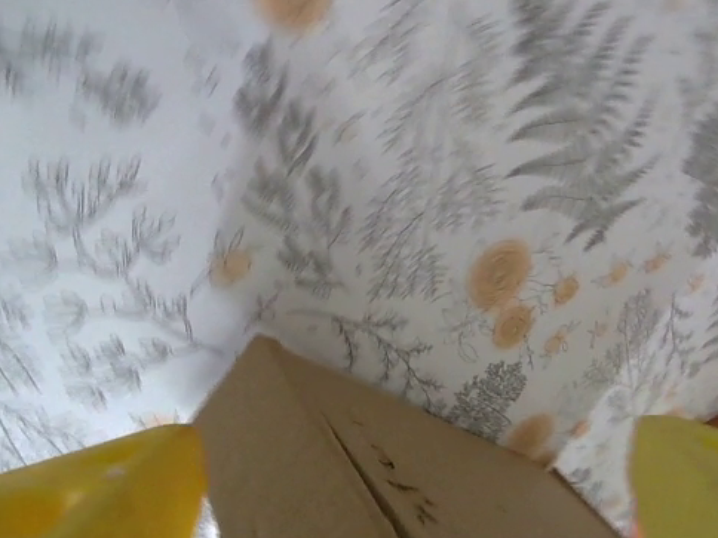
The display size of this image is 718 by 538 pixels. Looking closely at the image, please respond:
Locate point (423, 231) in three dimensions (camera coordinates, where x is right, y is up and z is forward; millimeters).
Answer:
(30, 17, 264)

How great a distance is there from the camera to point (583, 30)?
0.816 ft

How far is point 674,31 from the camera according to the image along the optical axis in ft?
0.895

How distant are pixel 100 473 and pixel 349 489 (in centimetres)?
9.5

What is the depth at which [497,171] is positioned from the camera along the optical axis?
26.6cm

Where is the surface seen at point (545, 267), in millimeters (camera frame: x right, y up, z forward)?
(103, 1, 313)

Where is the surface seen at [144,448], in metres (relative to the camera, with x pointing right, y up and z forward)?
(-0.030, -0.025, 0.086)

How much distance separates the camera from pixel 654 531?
0.278ft

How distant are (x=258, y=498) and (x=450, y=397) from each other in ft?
0.562

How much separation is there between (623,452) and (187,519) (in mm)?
458

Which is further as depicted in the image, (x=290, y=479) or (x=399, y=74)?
(x=399, y=74)

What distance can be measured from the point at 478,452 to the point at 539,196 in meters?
0.141

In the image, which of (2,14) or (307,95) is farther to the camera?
(307,95)

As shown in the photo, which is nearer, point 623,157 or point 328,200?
point 328,200

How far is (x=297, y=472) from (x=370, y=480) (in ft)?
0.076

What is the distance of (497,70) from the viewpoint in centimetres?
23.9

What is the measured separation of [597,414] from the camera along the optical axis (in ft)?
1.366

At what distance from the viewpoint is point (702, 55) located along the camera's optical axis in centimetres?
28.9

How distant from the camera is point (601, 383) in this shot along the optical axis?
0.398 metres

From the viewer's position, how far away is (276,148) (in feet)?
0.705

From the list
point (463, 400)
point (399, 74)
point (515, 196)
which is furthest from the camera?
point (463, 400)

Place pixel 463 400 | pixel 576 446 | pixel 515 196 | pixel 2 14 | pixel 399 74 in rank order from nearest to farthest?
pixel 2 14
pixel 399 74
pixel 515 196
pixel 463 400
pixel 576 446
